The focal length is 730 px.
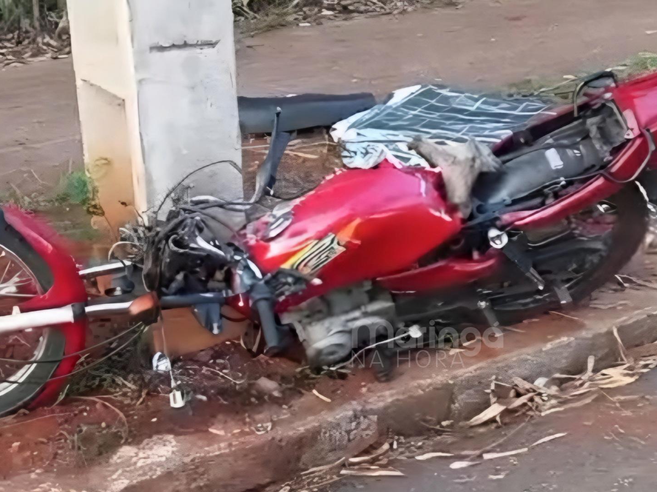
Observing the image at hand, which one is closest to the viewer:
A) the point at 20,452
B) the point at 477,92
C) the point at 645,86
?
the point at 20,452

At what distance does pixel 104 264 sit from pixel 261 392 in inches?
31.8

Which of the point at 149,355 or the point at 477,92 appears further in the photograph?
the point at 477,92

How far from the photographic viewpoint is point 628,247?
3318mm

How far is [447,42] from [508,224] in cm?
507

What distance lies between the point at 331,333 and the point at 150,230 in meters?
0.81

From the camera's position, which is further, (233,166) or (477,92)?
(477,92)

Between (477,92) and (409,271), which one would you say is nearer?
(409,271)

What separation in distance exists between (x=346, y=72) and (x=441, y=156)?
3964 mm

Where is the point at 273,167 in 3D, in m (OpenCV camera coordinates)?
(-0.22, -0.32, 2.96)

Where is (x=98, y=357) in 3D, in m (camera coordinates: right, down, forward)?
(-0.91, 0.44, 2.92)

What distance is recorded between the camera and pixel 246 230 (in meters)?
2.75

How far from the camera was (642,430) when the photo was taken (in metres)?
2.97

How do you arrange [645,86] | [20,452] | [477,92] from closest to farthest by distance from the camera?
[20,452] → [645,86] → [477,92]

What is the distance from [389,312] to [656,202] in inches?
50.4

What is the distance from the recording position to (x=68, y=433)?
2.70m

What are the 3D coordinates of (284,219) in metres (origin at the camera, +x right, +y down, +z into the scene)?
(-0.16, -0.10, 2.71)

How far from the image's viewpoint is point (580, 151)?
318cm

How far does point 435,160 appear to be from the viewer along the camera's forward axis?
290cm

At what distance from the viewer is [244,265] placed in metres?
2.64

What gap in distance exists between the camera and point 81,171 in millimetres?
4235

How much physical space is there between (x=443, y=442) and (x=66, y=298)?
1564 mm

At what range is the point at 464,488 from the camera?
272cm
